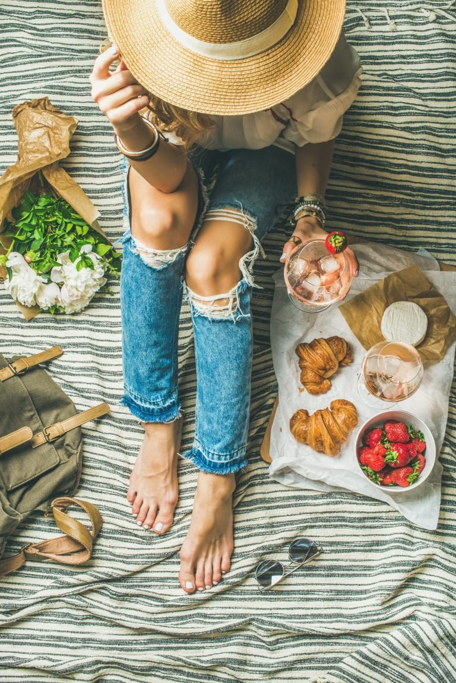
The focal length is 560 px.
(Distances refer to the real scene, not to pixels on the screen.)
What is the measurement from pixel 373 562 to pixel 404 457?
301 millimetres

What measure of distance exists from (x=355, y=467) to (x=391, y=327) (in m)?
0.35

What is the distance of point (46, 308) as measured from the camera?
1472 millimetres

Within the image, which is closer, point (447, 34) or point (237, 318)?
point (237, 318)

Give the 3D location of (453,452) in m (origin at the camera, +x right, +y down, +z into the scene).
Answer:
(0.56, 0.28, 1.38)

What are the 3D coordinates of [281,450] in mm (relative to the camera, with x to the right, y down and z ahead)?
(131, 268, 1375)

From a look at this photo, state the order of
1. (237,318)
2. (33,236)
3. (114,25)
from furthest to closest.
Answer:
1. (33,236)
2. (237,318)
3. (114,25)

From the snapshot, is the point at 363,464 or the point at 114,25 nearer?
the point at 114,25

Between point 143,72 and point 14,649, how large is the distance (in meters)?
1.33

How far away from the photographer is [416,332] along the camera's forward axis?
1327 mm

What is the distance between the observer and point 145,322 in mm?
1236

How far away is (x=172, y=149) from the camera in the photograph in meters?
1.03

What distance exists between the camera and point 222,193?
4.01 ft

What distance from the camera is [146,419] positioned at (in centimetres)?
135

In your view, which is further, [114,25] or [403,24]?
[403,24]

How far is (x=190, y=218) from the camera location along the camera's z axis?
1158 millimetres

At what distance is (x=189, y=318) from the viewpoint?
147 centimetres

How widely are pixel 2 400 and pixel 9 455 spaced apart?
0.13m

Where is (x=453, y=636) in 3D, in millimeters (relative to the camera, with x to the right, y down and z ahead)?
(530, 694, 1311)

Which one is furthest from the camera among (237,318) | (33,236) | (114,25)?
(33,236)

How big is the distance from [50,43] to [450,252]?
3.92 ft

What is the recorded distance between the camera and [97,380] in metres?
1.46

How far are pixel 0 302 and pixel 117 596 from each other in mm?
813
